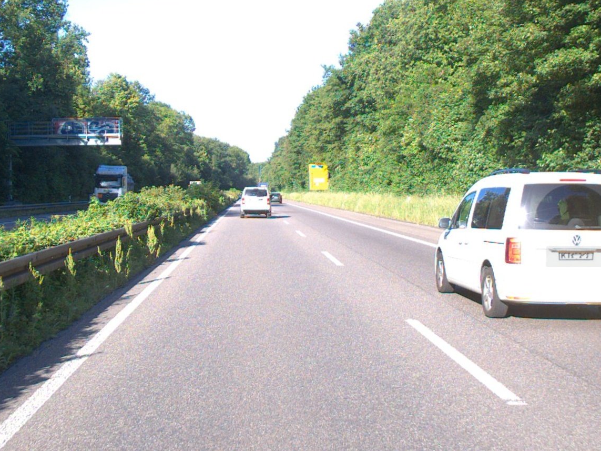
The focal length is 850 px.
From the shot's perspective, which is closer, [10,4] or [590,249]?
[590,249]

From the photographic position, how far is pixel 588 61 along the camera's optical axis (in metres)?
28.9

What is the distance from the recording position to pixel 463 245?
40.6 feet

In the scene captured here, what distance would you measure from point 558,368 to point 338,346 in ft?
6.94

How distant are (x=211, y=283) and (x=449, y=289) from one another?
12.7 feet

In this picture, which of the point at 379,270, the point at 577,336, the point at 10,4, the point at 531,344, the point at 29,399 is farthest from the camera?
the point at 10,4

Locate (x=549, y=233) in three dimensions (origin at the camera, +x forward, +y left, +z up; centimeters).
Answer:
(941, -272, -9)

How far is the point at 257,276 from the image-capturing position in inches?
601

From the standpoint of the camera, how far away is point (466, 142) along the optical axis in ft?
145

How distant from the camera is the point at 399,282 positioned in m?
14.5

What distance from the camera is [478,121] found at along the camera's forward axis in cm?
4080

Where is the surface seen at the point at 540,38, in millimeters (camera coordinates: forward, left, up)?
(28494, -8045, 5961)

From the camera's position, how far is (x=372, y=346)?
8563 millimetres

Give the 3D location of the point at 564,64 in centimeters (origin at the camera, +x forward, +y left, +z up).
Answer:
(2797, -865, 503)

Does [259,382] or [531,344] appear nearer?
[259,382]

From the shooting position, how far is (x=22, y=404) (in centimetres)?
603

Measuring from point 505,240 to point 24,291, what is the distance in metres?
5.66

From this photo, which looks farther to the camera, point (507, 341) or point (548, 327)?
point (548, 327)

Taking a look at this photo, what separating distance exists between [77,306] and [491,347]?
484 cm

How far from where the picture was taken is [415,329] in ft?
32.0

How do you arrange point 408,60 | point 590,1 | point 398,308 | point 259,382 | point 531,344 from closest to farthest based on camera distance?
1. point 259,382
2. point 531,344
3. point 398,308
4. point 590,1
5. point 408,60

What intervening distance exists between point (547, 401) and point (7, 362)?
4.45 meters

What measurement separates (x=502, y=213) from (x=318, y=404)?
540 centimetres
